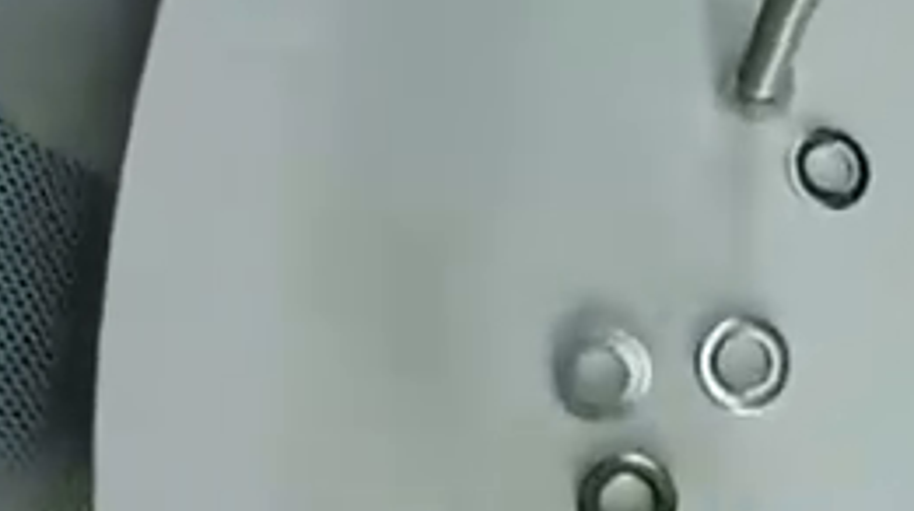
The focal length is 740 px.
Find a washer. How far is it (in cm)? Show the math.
Location: (625, 498)
Endpoints: (579, 500), (674, 500)
Size in pixels = 674 - 579 = 95 px
True size ≈ 1.9 cm
Depth = focal length × true size / size in pixels = 740 × 1.9 / 95 = 14.8 cm
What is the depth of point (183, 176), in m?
0.17
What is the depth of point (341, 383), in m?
0.15
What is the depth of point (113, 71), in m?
0.21
